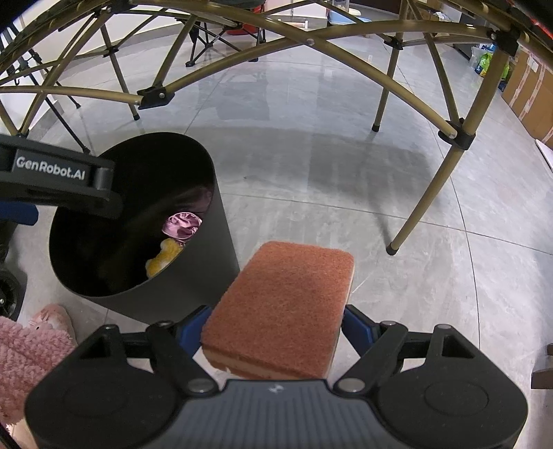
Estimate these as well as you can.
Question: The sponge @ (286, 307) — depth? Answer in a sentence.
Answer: The distance between the lens and the sponge @ (286, 307) is 12 cm.

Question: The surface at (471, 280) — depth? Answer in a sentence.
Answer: The distance between the lens and the surface at (471, 280) is 48 cm.

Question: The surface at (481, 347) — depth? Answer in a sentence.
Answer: The distance between the lens and the surface at (481, 347) is 41 cm.

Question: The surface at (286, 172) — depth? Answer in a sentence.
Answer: The distance between the lens and the surface at (286, 172) is 60 cm.

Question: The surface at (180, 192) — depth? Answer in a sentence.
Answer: The distance between the lens and the surface at (180, 192) is 39 cm.

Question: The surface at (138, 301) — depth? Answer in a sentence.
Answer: The distance between the lens and the surface at (138, 301) is 20 cm.

